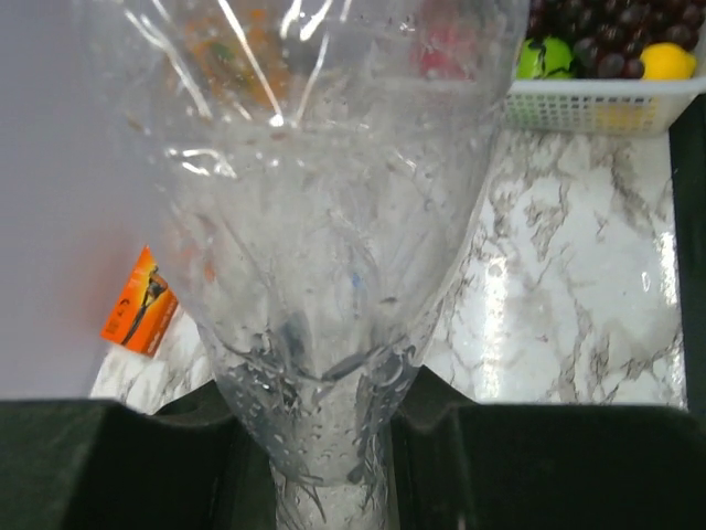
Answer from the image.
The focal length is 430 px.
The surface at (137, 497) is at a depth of four centimetres.
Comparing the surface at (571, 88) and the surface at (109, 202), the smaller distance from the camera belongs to the surface at (571, 88).
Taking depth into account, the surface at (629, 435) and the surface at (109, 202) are seventy-four centimetres apart.
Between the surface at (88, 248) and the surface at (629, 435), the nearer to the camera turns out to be the surface at (629, 435).
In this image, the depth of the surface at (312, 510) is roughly six centimetres.
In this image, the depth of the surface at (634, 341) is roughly thirty-seven centimetres.
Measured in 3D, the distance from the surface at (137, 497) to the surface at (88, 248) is sixty-nine centimetres.
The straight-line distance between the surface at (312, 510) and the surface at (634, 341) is forty centimetres.
